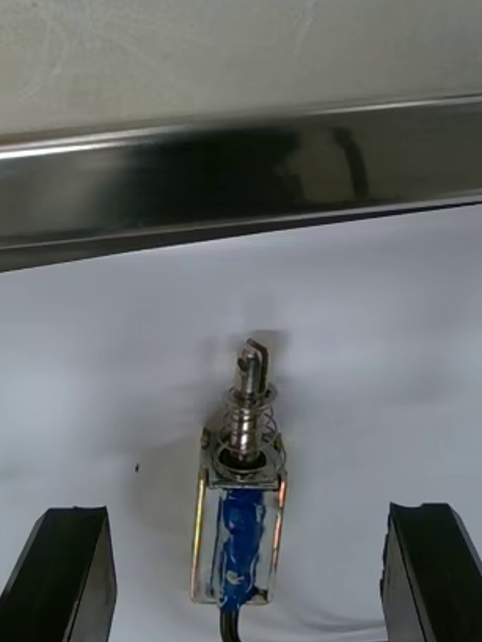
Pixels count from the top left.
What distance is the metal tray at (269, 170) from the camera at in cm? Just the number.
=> 9.7
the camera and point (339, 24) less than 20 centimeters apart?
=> yes
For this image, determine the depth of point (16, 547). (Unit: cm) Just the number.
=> 12.9
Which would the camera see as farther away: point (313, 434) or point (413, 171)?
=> point (313, 434)
